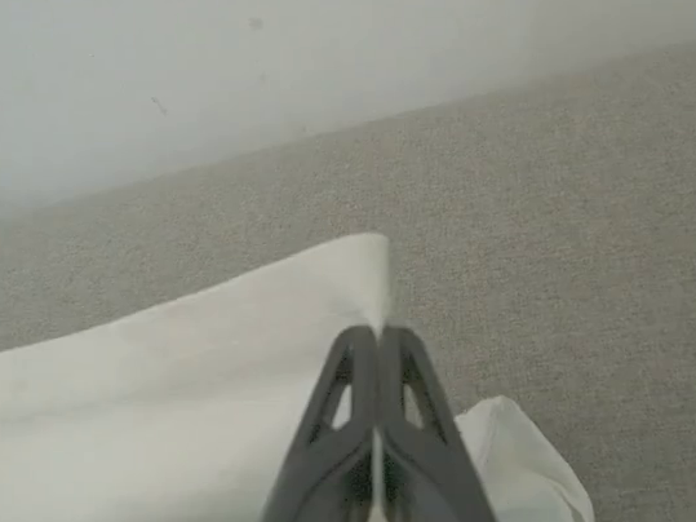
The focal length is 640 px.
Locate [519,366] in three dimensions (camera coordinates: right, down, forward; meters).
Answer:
(0.071, 0.043, 0.257)

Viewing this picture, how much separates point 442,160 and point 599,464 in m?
0.204

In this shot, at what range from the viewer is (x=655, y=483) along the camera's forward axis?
0.213 metres

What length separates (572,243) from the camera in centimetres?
29.4

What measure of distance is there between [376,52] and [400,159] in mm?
194

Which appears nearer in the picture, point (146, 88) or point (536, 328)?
point (536, 328)

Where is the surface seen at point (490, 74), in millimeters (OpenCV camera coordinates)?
(124, -164, 548)

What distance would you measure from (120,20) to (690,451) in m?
0.521

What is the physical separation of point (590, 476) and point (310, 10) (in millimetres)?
425

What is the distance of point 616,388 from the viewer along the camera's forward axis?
239 mm

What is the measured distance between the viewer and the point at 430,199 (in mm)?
347

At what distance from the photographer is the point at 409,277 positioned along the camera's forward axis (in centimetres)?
30.9

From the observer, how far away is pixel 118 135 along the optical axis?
2.072 feet

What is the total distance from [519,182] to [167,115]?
390 mm

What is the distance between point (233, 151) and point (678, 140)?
42.4 centimetres

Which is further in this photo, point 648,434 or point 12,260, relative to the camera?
point 12,260

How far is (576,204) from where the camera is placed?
0.311 meters

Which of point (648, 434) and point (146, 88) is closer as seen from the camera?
point (648, 434)

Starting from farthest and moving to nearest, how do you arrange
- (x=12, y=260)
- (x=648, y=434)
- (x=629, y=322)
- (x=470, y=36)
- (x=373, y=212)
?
(x=470, y=36) → (x=12, y=260) → (x=373, y=212) → (x=629, y=322) → (x=648, y=434)

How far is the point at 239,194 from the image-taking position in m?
0.418

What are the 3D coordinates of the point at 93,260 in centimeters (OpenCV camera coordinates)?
(-16.4, -0.1, 41.8)

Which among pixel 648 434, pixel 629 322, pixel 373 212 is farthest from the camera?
pixel 373 212

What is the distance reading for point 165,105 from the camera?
0.600m
